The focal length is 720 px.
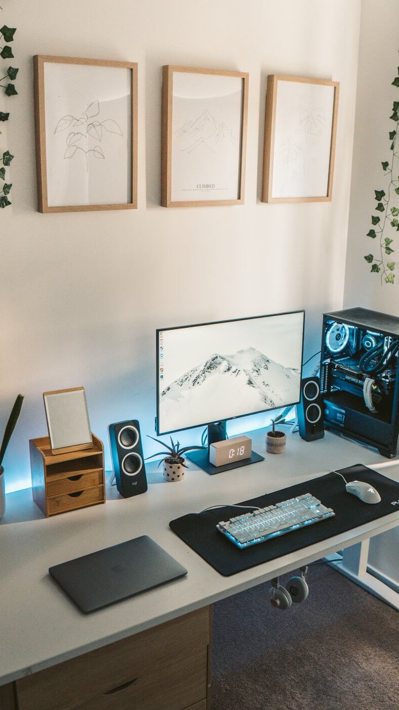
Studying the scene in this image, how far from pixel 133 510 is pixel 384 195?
1.43 m

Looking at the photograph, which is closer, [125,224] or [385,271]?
[125,224]

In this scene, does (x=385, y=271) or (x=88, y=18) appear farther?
(x=385, y=271)

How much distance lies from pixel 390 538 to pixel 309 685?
27.6 inches

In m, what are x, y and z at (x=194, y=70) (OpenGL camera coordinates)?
(-0.02, 0.88, -2.21)

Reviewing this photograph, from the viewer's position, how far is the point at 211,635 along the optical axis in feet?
6.08

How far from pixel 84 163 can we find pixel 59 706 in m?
1.43

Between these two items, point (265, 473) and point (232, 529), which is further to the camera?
point (265, 473)

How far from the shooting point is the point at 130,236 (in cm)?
225

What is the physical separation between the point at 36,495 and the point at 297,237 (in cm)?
133

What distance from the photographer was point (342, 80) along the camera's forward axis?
8.68 ft

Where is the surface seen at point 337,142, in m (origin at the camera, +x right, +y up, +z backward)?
(0.52, 0.80, -2.69)

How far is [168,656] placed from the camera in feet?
5.89

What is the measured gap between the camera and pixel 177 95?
7.25 feet

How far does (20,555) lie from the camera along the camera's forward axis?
6.04 ft

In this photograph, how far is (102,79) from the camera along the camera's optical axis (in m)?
2.06

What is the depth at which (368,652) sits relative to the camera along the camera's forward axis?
249cm

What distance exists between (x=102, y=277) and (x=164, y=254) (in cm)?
24

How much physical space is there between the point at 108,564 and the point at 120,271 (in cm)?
92

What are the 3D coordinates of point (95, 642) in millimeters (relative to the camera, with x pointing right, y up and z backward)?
(-221, -613, -1540)

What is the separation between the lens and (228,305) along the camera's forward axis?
8.36 ft
